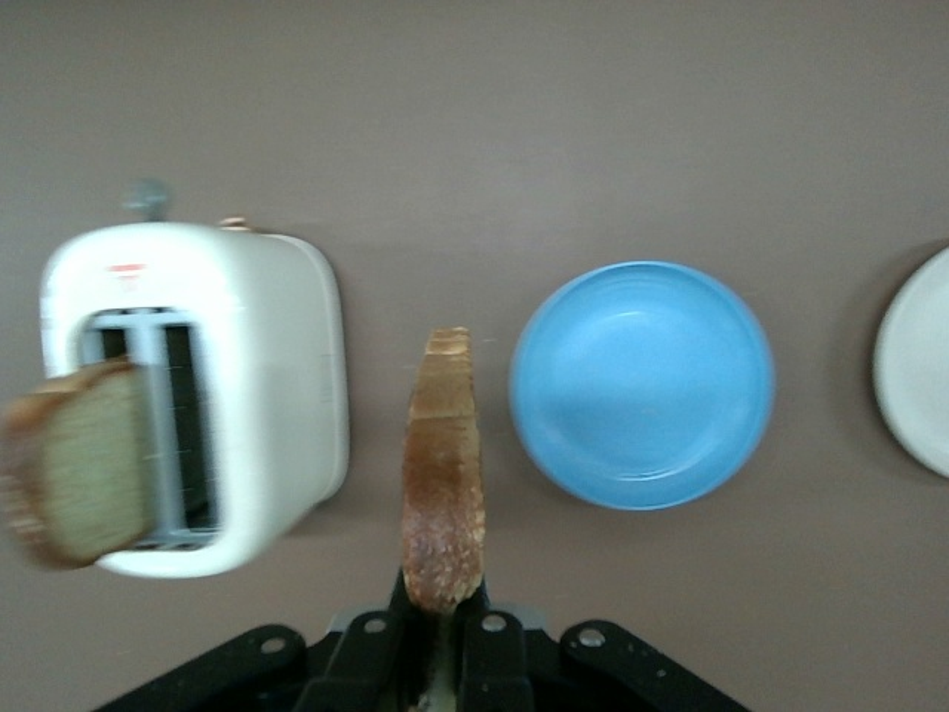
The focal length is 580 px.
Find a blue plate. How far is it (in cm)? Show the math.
Pixel: (642, 383)
Opposite edges: (510, 386), (774, 386)
Apparent span = 774 - 510 = 264 px
Real span ~ 20.2 cm
Depth = focal length * real span / apparent span = 580 * 20.2 / 264 = 44.4 cm
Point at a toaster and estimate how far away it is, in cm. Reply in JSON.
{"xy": [252, 401], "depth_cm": 34.4}
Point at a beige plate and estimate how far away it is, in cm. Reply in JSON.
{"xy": [918, 364], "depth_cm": 44.1}
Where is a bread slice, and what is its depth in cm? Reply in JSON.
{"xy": [444, 475], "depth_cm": 13.4}
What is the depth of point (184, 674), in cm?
10.1
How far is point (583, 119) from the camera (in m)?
0.450
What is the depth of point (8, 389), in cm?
52.7
